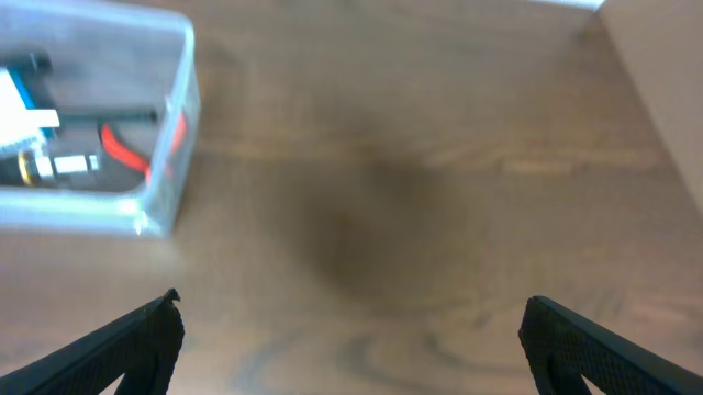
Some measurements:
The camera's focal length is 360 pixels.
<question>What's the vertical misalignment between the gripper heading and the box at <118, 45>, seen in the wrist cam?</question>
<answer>6.2 centimeters up.</answer>
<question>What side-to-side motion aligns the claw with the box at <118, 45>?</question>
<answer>I'd say 22.1 centimeters to the left.</answer>
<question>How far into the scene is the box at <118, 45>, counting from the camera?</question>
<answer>Maybe 33.6 centimeters.</answer>
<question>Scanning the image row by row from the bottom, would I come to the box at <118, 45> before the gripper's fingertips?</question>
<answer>No.</answer>
